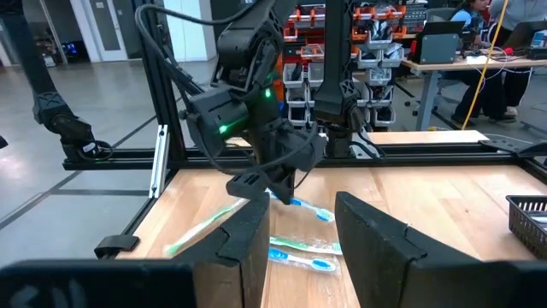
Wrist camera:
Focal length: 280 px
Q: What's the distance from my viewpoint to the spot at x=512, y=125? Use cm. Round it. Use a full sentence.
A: In this image, the depth of the spot at x=512, y=125 is roughly 267 centimeters.
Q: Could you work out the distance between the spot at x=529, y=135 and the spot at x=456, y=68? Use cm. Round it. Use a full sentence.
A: The spot at x=529, y=135 and the spot at x=456, y=68 are 130 centimeters apart.
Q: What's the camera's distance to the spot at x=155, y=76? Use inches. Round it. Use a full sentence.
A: From where the picture was taken, the spot at x=155, y=76 is about 21 inches away.
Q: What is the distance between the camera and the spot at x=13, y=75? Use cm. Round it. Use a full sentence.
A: Looking through the camera, the spot at x=13, y=75 is about 505 centimeters away.
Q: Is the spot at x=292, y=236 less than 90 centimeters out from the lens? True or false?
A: True
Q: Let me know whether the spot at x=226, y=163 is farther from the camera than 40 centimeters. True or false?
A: True
